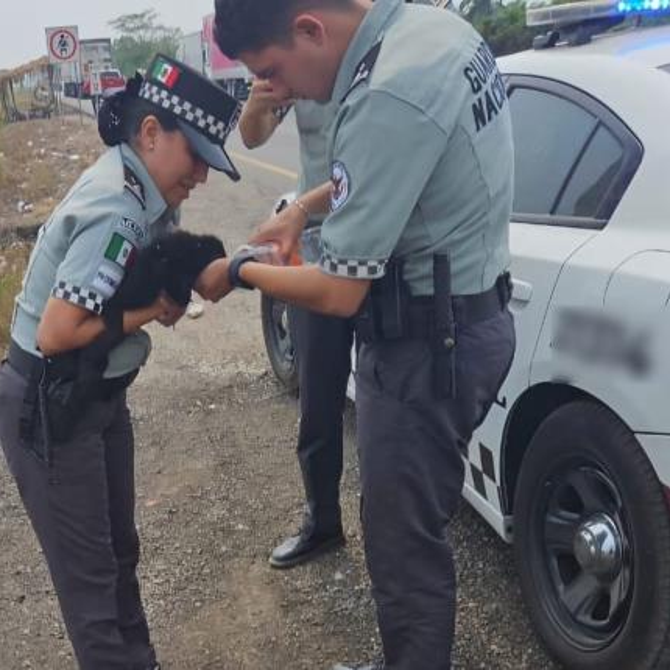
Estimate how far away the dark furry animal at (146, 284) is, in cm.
200.0
